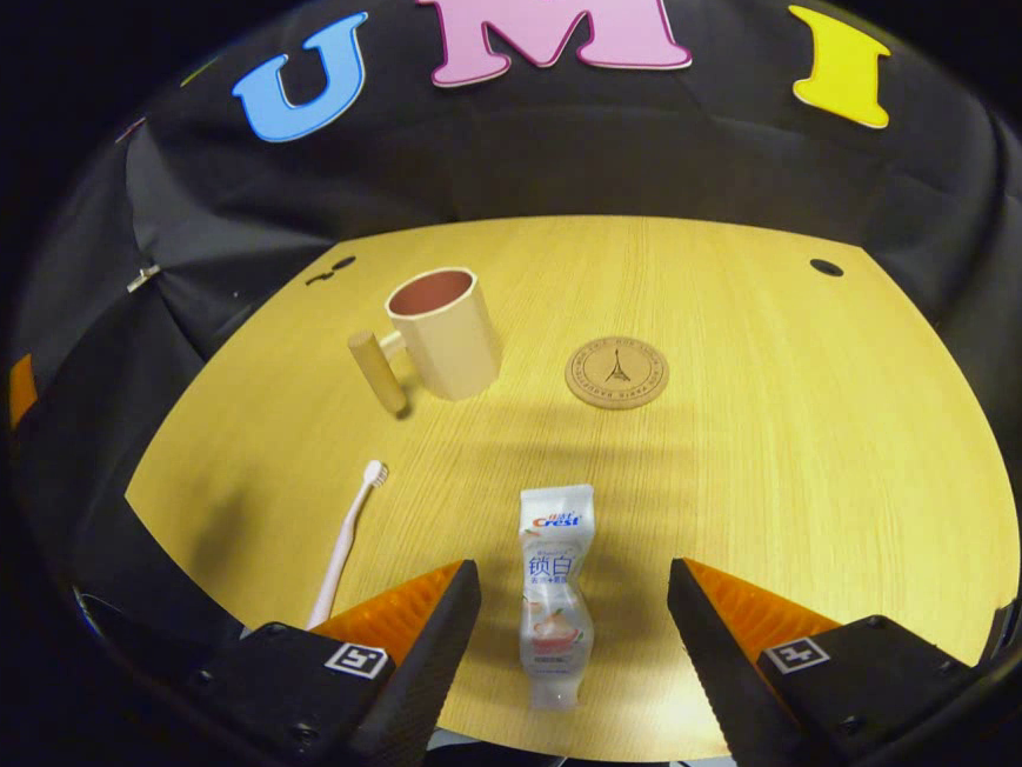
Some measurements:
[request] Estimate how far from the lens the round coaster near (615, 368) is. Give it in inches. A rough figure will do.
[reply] about 13 inches
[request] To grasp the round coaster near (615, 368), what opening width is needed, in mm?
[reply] about 87 millimetres
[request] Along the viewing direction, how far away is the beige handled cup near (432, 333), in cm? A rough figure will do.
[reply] about 27 centimetres
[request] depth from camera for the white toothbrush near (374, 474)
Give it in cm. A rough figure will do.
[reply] about 27 centimetres
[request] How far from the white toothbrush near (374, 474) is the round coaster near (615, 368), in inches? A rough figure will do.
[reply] about 9 inches
